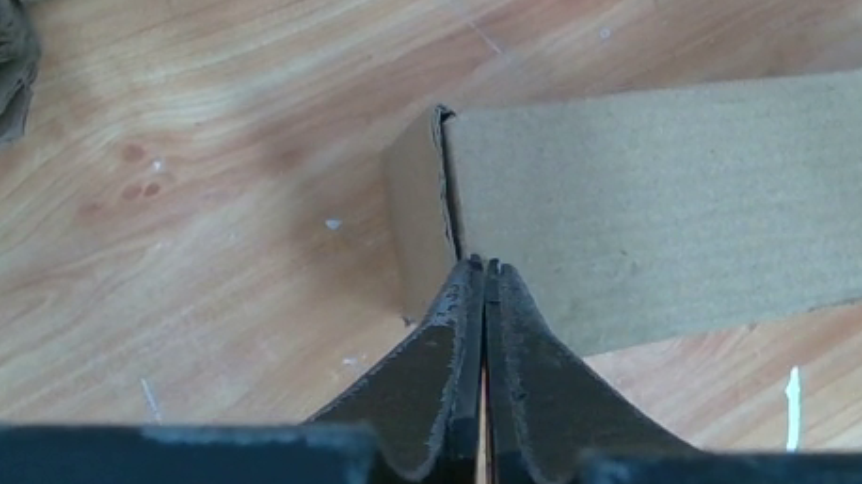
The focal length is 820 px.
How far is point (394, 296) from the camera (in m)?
0.240
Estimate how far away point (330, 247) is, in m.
0.237
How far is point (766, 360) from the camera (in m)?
0.266
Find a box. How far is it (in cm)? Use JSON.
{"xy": [714, 206], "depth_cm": 16.3}
